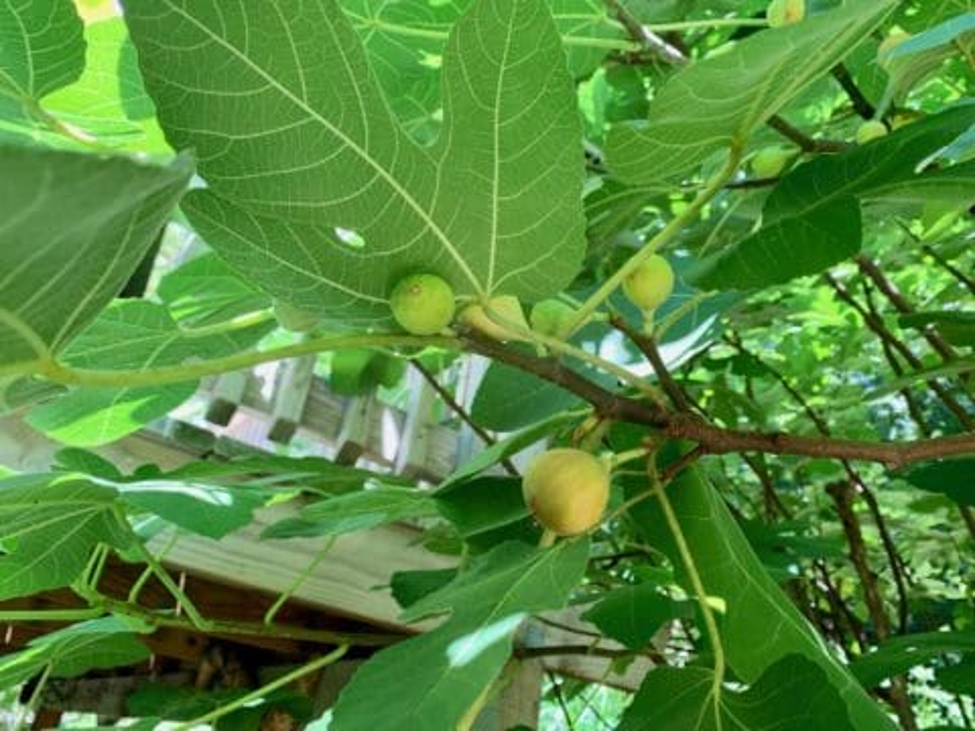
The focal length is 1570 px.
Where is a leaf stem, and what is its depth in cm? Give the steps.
Location: (228, 362)
Opposite edges: (1, 374), (451, 338)
Span in the image = √((451 − 1)² + (374 − 338)²) = 451 px
True span ≈ 15.5 cm
Depth = focal length × true span / span in the image = 1570 × 15.5 / 451 = 54.0 cm
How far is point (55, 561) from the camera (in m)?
0.77
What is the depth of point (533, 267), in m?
0.58
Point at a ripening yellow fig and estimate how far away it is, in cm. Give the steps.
Location: (567, 490)
Opposite edges: (533, 459), (598, 520)
Span in the image = √((598 − 533)² + (520 − 459)²) = 89 px
True span ≈ 3.4 cm
Depth = focal length × true span / span in the image = 1570 × 3.4 / 89 = 60.0 cm
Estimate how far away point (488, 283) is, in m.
0.59
